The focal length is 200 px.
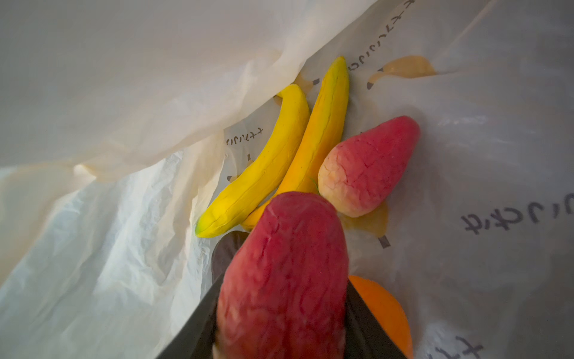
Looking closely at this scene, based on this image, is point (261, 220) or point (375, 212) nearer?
point (261, 220)

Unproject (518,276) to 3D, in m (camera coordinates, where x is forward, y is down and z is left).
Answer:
(0.101, 0.048, -0.119)

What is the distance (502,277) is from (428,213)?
0.137 feet

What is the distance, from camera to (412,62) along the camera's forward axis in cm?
15.9

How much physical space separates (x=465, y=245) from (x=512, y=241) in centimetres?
1.9

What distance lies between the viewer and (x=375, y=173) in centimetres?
11.9

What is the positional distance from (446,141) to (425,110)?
26mm

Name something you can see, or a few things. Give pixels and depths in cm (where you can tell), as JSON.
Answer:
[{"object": "red fruit", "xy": [285, 264], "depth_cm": 6.9}, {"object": "tangerine", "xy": [382, 307]}, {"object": "banana", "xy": [258, 173], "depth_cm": 18.3}]

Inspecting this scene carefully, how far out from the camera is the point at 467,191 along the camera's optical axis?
121mm

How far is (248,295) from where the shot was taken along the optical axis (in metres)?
0.066

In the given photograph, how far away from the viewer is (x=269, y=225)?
0.075 m

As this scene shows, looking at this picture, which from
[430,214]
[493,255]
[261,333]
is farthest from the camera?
[430,214]

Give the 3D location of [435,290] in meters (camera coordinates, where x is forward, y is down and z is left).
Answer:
(0.119, 0.064, -0.091)

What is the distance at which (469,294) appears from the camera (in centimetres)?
11.0

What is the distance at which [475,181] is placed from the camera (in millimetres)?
120

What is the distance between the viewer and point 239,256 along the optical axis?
0.076 metres
